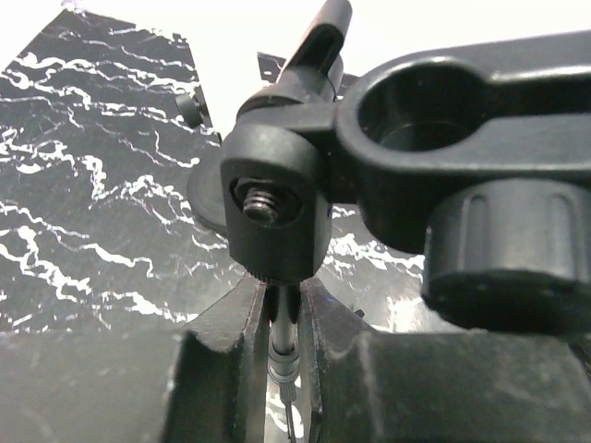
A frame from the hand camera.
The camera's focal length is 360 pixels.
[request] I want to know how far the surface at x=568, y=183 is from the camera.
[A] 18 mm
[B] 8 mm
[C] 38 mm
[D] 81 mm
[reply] [C]
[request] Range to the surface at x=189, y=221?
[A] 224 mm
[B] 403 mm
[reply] [B]
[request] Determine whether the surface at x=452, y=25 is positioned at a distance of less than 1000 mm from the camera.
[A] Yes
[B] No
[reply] [A]
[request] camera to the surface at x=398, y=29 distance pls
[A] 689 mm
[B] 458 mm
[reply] [B]
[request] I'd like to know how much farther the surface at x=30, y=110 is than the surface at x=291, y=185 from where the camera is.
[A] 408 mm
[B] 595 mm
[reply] [A]
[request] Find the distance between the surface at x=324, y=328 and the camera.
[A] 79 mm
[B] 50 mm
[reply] [A]
